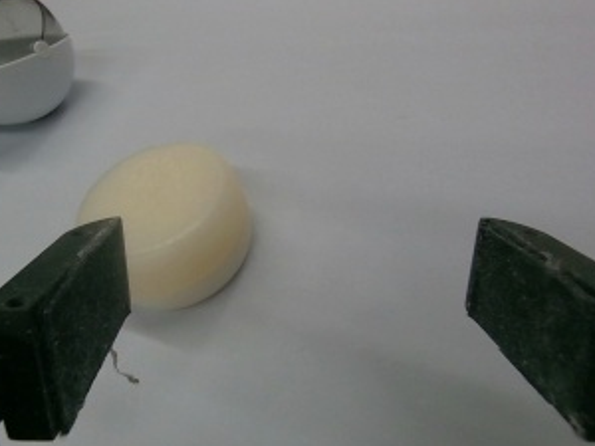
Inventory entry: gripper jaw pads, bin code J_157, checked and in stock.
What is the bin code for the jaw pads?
The bin code for the jaw pads is J_157.

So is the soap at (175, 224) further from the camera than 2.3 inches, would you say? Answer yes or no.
Yes.

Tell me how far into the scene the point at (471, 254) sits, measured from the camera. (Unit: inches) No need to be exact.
6 inches.

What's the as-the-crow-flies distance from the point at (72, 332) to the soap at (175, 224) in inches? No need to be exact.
3 inches.

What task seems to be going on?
The open gripper seems to be getting ready to pick something up from the white surface.

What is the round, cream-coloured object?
It looks like a thick disc with a smooth, waxy surface, possibly a bar of soap.

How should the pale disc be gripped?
Gently, by its sides, after centring the jaws

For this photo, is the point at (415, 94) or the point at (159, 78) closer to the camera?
The point at (415, 94).

